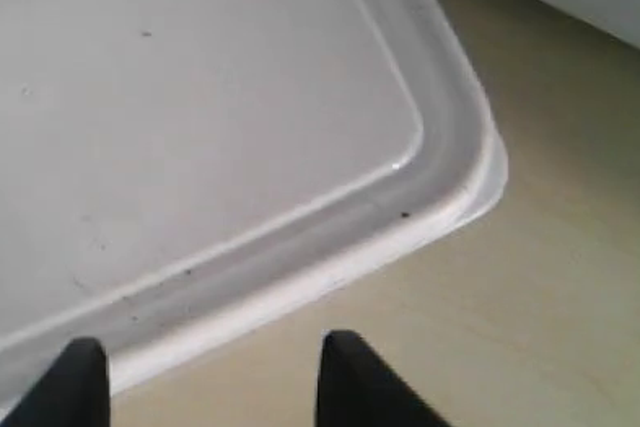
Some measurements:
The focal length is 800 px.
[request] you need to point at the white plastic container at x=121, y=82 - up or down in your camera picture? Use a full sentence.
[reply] Pointing the TCP at the white plastic container at x=121, y=82 means moving it in the image up.
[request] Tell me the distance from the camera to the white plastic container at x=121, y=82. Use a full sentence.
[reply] By my estimate, the white plastic container at x=121, y=82 is 18.9 cm from the camera.
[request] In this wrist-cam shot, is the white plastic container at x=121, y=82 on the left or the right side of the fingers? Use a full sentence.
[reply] Relative to the gripper, the white plastic container at x=121, y=82 is on the left.
